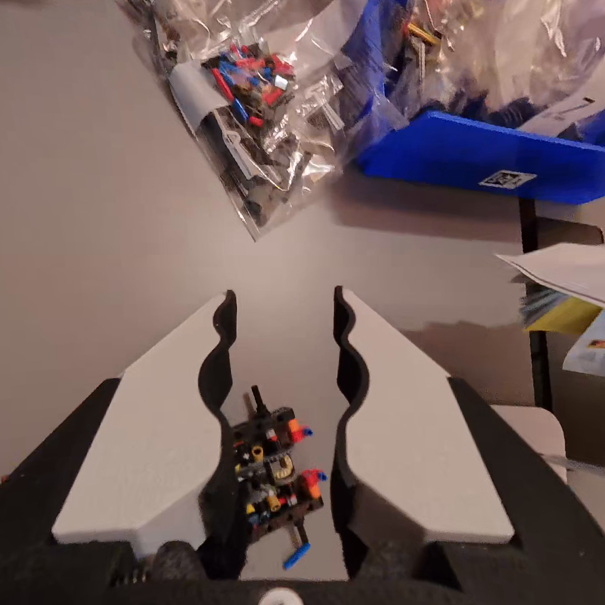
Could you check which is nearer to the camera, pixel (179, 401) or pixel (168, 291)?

pixel (179, 401)

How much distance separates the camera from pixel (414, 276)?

about 377 millimeters

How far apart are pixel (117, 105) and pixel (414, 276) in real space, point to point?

about 279 millimeters

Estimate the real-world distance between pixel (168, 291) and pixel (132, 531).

about 257 millimeters

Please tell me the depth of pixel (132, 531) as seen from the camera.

about 59 millimeters

